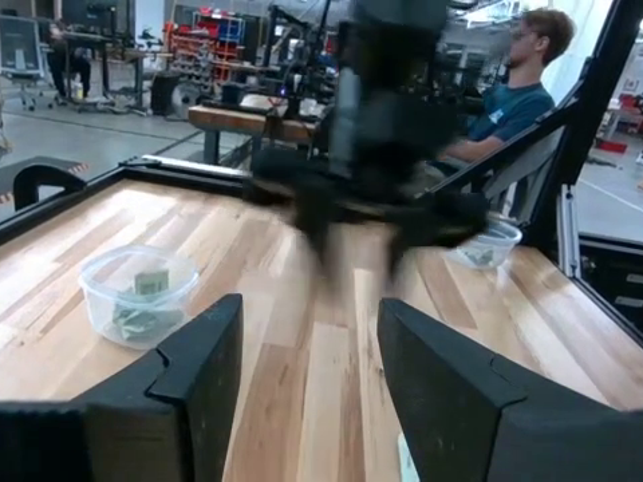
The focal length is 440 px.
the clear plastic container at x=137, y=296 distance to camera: 34 centimeters
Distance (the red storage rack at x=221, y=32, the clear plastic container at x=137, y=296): 354 centimeters
